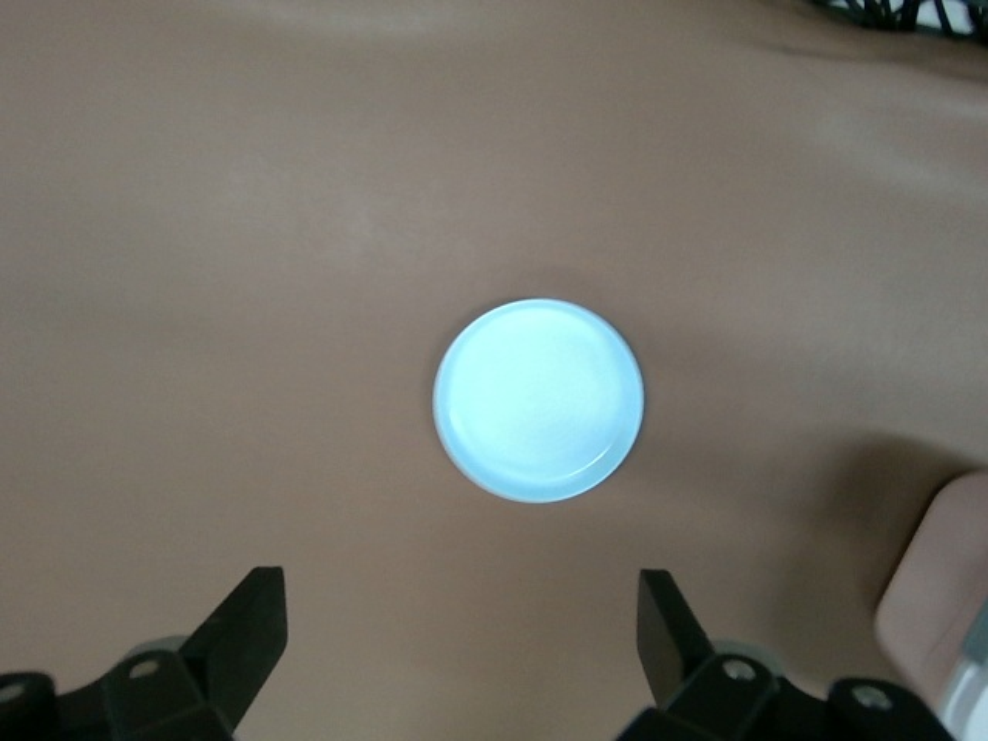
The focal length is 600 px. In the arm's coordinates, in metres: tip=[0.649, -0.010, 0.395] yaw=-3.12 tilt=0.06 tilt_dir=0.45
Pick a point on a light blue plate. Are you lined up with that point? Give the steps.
Light blue plate: at (541, 392)
Going straight down, the gripper lands at: (512, 396)
Error right in the image ~ 0.026 m
Error up in the image ~ 0.002 m
Image right, in the arm's axes = (cos(yaw), sin(yaw)) = (cos(-3.12), sin(-3.12)) = (-1.000, -0.022)
Image up, in the arm's axes = (-sin(yaw), cos(yaw)) = (0.022, -1.000)
Move = error right * image right + error up * image up = 0.026 * (-1.000, -0.022) + 0.002 * (0.022, -1.000) = (-0.026, -0.003) m
New position = tip + move = (0.649, -0.010) + (-0.026, -0.003) = (0.623, -0.013) m
Distance to move = sqrt((-0.026)**2 + (-0.003)**2) = 0.026 m
Lined up (within 0.02 m)? 0.026 >= 0.02, so no
